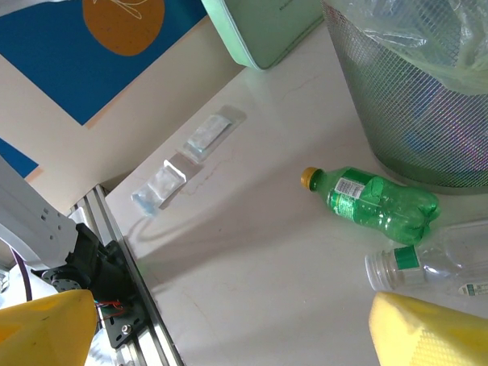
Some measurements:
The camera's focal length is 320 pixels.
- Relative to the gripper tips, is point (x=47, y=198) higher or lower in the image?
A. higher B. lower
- A
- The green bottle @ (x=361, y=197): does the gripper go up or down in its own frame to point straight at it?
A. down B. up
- A
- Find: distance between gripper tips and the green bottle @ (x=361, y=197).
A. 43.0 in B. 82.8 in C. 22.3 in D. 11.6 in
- D
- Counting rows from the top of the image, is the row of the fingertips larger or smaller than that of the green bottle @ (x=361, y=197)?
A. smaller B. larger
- B
